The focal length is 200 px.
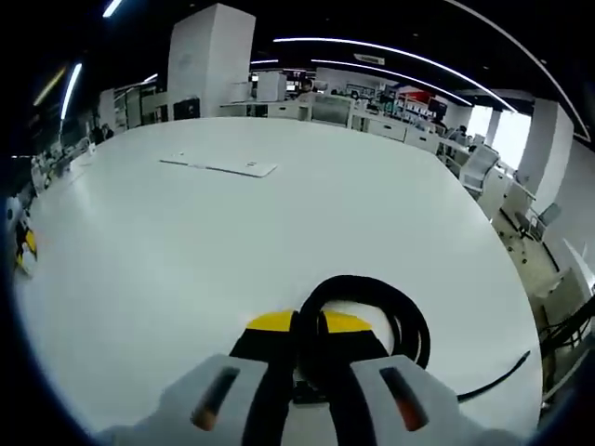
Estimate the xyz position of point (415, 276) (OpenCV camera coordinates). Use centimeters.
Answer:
(10.1, 4.7, 16.1)

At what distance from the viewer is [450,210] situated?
0.279 m

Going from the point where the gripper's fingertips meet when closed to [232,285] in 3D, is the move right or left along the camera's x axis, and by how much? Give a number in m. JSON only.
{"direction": "left", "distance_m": 0.069}

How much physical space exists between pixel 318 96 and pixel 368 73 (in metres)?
4.649

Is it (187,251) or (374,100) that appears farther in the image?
(374,100)

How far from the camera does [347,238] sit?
19.7 cm

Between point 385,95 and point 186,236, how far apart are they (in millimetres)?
6439

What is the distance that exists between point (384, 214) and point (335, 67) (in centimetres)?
646.7

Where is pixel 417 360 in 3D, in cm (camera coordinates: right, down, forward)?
(7.3, 8.9, 9.2)

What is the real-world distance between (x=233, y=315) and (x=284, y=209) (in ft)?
0.446

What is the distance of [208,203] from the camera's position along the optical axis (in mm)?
224

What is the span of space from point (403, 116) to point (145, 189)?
21.242ft

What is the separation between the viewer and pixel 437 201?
0.298m

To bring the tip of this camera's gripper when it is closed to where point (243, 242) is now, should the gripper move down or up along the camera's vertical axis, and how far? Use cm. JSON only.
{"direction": "up", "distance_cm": 4.1}

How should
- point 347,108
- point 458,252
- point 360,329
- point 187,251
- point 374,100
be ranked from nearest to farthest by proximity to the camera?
point 360,329 → point 187,251 → point 458,252 → point 347,108 → point 374,100

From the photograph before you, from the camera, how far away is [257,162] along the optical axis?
338 millimetres

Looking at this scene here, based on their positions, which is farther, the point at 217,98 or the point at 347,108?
the point at 217,98

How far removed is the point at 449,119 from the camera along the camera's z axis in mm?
4188

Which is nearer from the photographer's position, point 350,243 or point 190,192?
point 350,243

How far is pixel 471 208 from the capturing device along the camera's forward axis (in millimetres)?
304

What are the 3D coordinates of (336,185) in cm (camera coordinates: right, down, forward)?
(4.2, -6.2, 28.9)

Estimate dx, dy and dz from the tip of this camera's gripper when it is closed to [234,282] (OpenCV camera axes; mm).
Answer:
(-68, -12, 14)

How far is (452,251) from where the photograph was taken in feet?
0.636

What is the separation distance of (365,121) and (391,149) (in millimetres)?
1596

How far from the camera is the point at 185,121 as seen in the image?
2.855 ft

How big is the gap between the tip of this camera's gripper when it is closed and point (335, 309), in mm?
12

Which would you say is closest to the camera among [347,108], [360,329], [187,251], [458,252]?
[360,329]
